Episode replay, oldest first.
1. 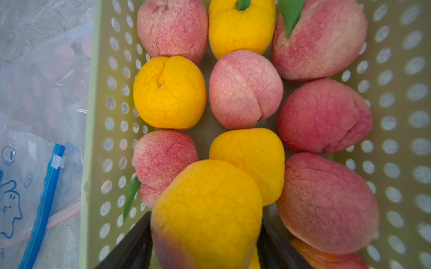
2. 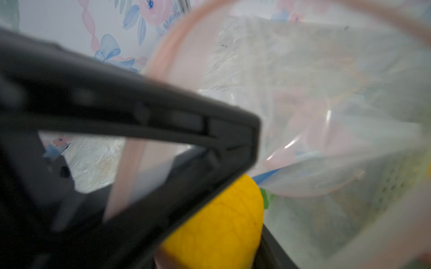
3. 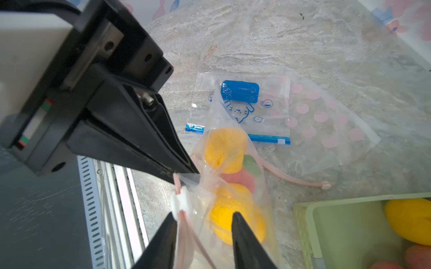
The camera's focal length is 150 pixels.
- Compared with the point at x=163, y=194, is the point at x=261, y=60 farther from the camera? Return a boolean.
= True
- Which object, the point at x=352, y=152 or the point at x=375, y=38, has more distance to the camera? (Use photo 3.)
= point at x=375, y=38
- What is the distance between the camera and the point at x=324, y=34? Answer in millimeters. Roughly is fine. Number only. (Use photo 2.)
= 388
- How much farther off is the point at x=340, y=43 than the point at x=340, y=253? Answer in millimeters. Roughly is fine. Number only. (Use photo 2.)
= 157
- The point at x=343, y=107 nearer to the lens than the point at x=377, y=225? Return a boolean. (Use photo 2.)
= False
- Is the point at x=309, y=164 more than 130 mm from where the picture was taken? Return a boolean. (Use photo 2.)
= True
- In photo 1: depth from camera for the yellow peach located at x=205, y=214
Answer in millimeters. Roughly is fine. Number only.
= 69
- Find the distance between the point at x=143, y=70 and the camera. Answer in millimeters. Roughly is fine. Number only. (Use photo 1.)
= 133
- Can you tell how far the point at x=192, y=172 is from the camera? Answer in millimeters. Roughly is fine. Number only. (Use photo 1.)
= 83
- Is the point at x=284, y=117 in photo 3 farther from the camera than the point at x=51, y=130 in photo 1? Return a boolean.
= True
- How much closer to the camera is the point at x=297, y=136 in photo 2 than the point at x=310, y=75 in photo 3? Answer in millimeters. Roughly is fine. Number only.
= 84
